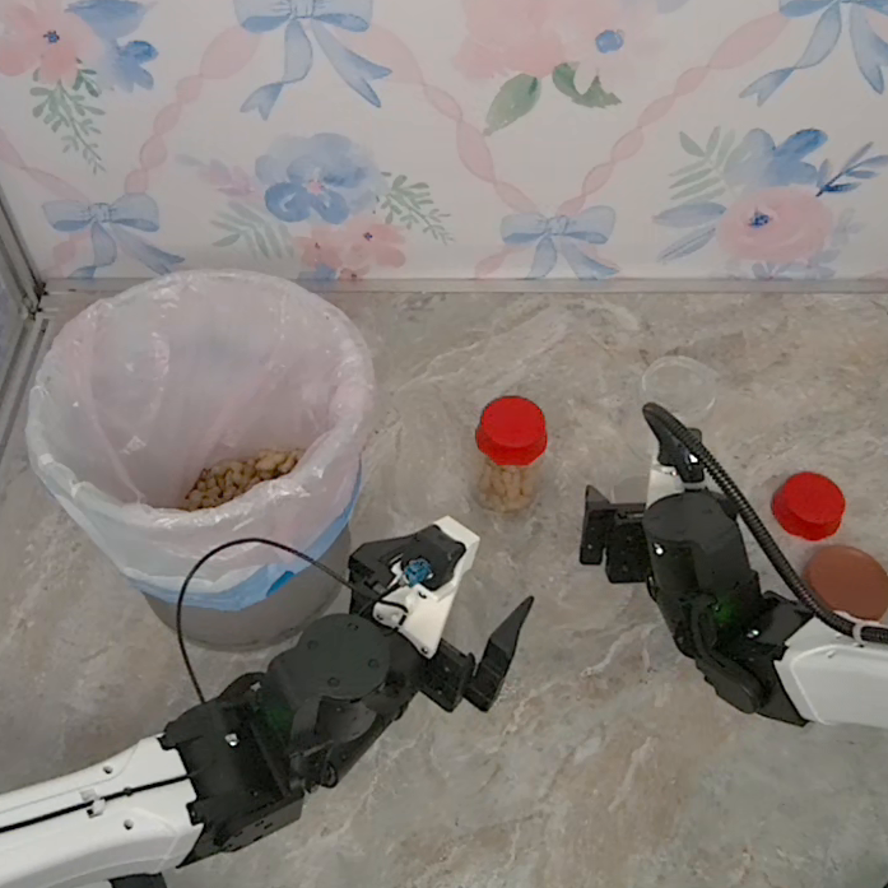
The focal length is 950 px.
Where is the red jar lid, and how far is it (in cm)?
(809, 505), 101.3 cm
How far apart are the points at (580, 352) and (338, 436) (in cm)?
50.8
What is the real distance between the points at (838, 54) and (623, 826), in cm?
80.9
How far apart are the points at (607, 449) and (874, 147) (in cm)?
47.3
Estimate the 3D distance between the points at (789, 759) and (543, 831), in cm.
23.6
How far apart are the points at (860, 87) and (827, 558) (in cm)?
51.5
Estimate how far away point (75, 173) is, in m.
1.13
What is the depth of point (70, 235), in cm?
120.6
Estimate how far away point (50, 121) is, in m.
1.08
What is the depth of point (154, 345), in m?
0.87
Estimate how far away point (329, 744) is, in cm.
58.8
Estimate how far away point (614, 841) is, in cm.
82.1
